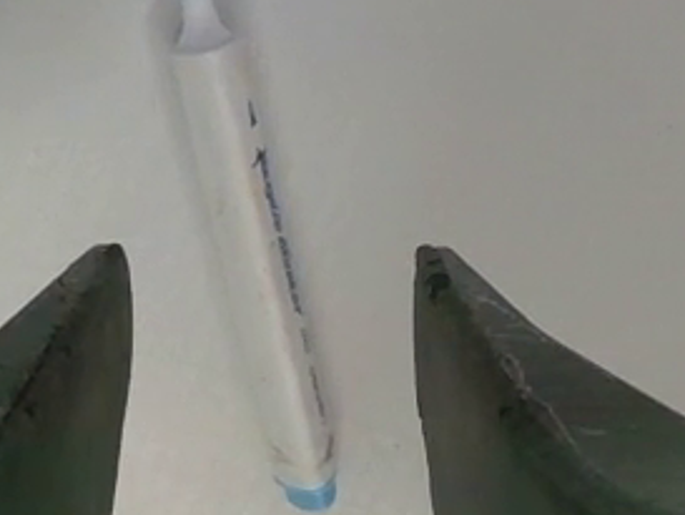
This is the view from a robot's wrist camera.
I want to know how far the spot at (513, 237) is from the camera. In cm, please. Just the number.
21.7

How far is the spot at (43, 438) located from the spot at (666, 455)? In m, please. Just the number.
0.053

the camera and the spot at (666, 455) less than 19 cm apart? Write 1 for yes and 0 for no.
1

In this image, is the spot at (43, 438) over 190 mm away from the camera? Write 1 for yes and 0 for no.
0

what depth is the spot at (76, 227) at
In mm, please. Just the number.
195

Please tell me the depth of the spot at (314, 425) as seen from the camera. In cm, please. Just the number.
21.7

